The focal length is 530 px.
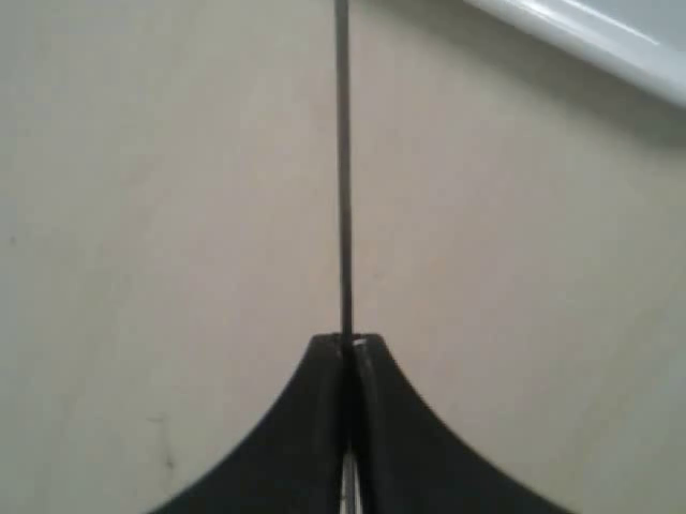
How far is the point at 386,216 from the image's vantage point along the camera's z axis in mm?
220

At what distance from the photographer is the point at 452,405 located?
0.227 meters

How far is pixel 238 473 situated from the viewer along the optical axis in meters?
0.067

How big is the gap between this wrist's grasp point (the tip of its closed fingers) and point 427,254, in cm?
10.8

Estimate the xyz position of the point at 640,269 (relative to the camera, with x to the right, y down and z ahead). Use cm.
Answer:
(11.5, 1.4, 20.5)

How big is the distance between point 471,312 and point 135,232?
0.153 meters

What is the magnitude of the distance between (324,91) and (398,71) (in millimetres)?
31

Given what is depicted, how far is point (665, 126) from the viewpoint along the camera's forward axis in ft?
0.640

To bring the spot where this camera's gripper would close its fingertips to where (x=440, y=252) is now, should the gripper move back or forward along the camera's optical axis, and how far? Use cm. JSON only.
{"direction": "forward", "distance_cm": 9.8}

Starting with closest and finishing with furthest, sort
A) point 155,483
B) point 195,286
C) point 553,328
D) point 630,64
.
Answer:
1. point 630,64
2. point 553,328
3. point 195,286
4. point 155,483

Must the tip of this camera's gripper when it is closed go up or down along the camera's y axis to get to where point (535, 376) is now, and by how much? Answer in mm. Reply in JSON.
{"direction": "down", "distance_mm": 27}

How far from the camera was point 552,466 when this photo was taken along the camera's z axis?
22.3 centimetres

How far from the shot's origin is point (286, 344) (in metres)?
0.237

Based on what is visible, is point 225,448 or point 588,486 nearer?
point 588,486

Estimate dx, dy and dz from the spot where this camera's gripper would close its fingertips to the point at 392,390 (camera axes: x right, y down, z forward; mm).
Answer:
(7, -5, -30)

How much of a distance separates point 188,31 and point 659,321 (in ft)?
0.730

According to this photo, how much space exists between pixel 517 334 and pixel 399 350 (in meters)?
0.049

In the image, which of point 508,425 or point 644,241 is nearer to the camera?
point 644,241

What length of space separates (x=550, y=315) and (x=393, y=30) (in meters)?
0.129

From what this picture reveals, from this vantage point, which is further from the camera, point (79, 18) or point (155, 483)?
point (155, 483)

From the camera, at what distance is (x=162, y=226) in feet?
0.786

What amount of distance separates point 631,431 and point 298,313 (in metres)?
0.144

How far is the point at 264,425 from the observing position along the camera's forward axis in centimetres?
8.0

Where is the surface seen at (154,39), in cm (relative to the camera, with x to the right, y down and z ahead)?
(-7.9, -8.2, 22.6)

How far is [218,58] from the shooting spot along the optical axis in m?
0.222

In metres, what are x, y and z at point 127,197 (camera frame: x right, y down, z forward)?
(-0.097, -0.016, 0.241)

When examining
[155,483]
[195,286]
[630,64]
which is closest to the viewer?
[630,64]
